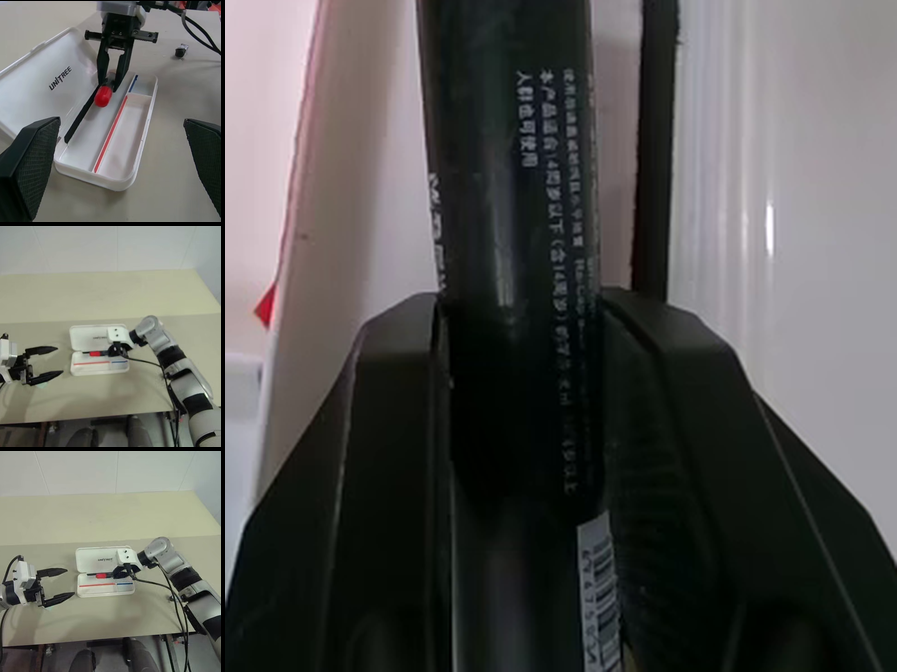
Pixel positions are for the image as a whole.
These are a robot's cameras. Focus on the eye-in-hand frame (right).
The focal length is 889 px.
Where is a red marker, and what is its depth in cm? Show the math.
Location: (504, 158)
Edge pixels: (434, 248), (596, 240)
Apparent span = √((596 - 434)² + (248 - 240)²) = 162 px
True span ≈ 1.7 cm
Distance from the camera = focal length × true span / apparent span = 889 × 1.7 / 162 = 9.3 cm
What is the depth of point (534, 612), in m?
0.092
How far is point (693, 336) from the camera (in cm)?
8.2
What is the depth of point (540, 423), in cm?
9.1
